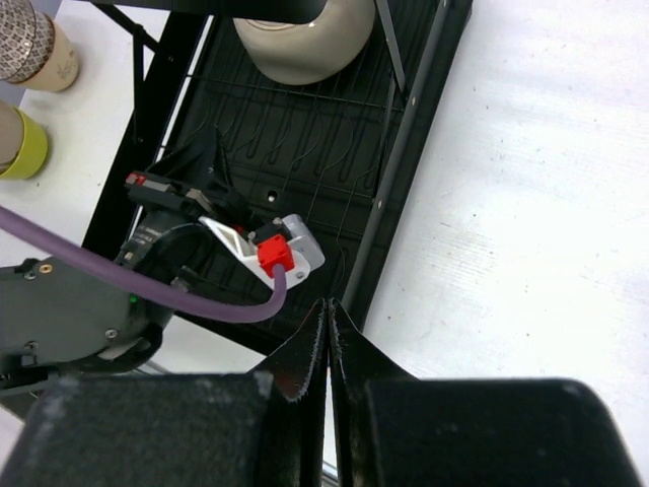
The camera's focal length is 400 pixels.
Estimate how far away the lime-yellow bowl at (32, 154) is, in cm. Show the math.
Actual size: about 8.7 cm
Edges: (20, 179), (33, 121)
Size in pixels = sqrt((33 - 20)^2 + (179 - 121)^2) = 59 px
Depth = focal length * actual size / size in pixels = 400 * 8.7 / 59 = 59.0 cm
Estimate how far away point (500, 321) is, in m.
0.38
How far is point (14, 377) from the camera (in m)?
0.23
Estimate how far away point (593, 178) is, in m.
0.37
